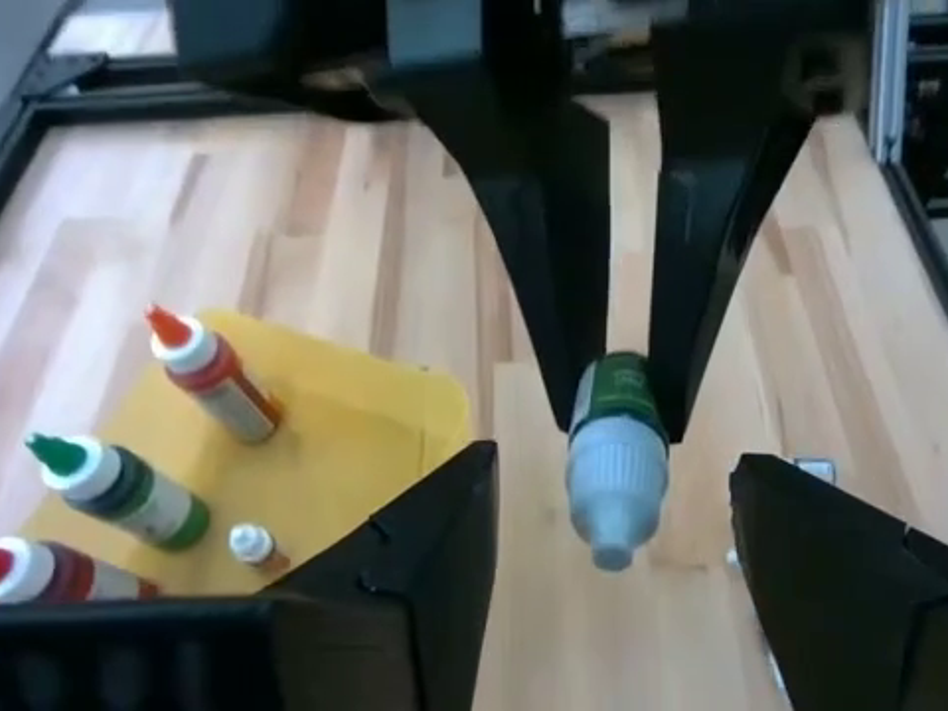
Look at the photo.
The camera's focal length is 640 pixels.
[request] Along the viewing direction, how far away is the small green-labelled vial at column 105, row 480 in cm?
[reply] 30.1 cm
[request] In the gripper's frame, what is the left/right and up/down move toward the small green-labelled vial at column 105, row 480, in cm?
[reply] Left: 22.9 cm, down: 10.1 cm
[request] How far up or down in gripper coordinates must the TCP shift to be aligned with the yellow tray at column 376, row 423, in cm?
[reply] Down: 12.3 cm
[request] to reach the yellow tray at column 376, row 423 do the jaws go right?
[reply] No
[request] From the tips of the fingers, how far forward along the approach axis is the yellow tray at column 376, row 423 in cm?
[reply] 27.6 cm
